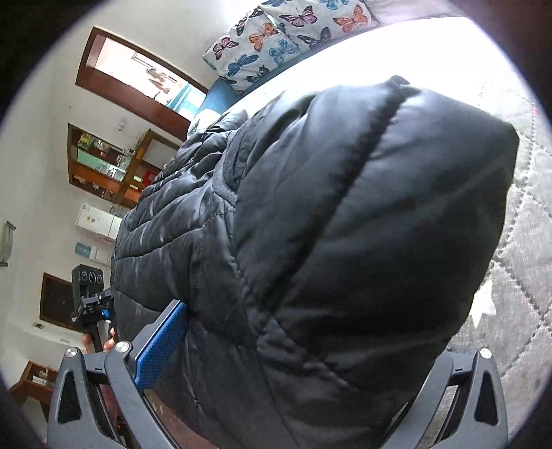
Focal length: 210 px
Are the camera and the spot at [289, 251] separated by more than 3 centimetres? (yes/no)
Yes
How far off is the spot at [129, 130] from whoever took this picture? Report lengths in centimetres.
158.6 centimetres, roughly.
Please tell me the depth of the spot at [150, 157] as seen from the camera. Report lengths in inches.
About 79.1 inches from the camera.
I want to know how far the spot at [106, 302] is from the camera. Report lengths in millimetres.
Approximately 317 millimetres.
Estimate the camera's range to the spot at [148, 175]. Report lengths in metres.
Estimated at 2.172 metres.
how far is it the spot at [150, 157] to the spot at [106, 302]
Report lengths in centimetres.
Approximately 228.9 centimetres.
